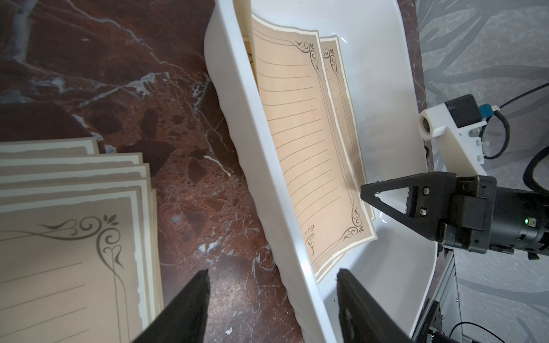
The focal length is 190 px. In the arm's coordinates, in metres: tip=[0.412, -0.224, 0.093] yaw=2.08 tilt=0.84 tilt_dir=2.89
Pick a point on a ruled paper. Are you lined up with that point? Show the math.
Ruled paper: at (334, 222)
Going straight down, the gripper lands at: (215, 244)
Error right in the image ≈ 0.154 m
Error up in the image ≈ 0.003 m
Image right, in the arm's axes = (cos(yaw), sin(yaw)) = (cos(2.08), sin(2.08)) = (-0.487, 0.873)
Image up, in the arm's axes = (-sin(yaw), cos(yaw)) = (-0.873, -0.487)
Move = error right · image right + error up · image up = 0.154 · (-0.487, 0.873) + 0.003 · (-0.873, -0.487) = (-0.078, 0.133) m
Goal = tip + move = (0.412, -0.224) + (-0.078, 0.133) = (0.334, -0.091) m
Length of the move = √((-0.078)² + 0.133²) = 0.154 m
Lined up (within 0.02 m)? 0.154 ≥ 0.02, so no
